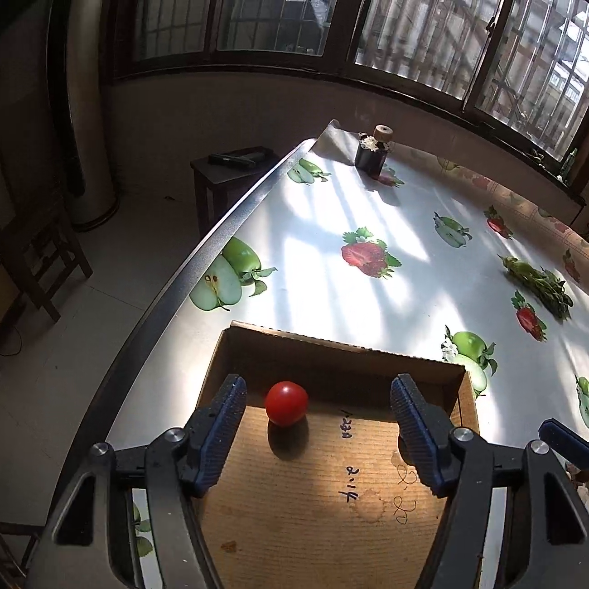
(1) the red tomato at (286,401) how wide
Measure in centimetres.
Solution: Just about 2.8 cm.
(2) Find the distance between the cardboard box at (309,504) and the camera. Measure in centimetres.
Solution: 15.9 cm from the camera.
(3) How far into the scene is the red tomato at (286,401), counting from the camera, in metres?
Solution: Maybe 0.171 m.
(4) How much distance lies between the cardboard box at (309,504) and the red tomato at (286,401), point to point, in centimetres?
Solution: Just about 7.9 cm.
